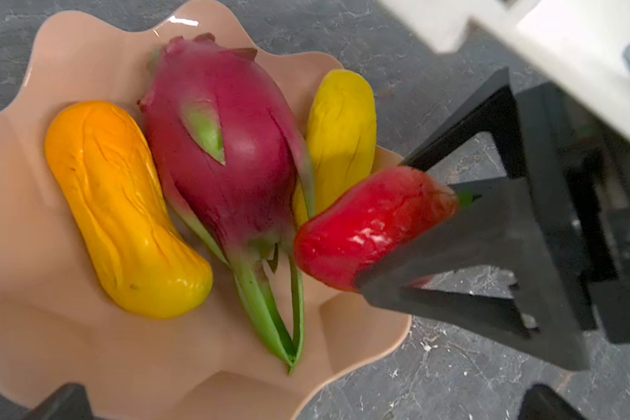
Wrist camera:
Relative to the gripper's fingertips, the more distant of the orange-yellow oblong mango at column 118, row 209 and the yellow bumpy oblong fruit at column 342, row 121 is the yellow bumpy oblong fruit.
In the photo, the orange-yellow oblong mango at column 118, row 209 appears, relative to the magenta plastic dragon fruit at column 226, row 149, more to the left.
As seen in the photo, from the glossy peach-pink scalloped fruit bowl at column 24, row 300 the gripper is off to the right.
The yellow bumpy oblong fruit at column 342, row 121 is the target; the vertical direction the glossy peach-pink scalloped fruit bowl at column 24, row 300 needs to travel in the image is up.
